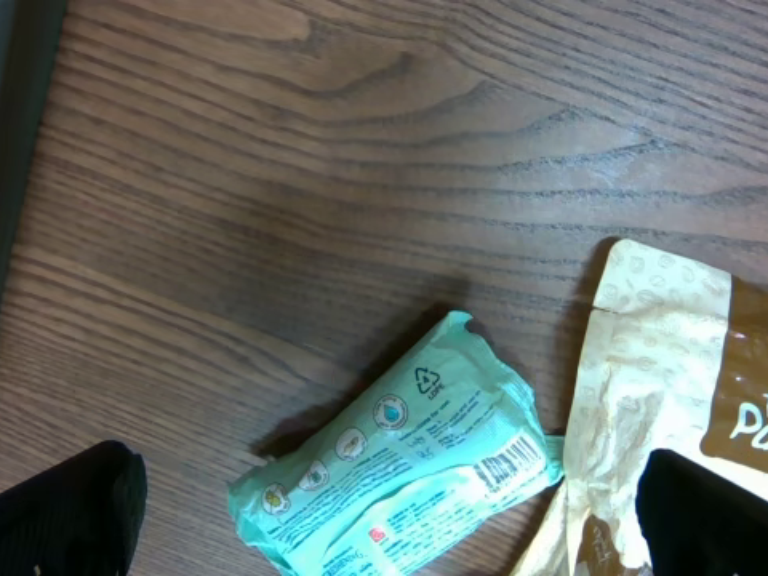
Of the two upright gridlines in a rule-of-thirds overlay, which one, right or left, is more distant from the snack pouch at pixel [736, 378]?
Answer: left
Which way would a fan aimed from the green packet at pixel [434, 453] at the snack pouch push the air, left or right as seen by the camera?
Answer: right
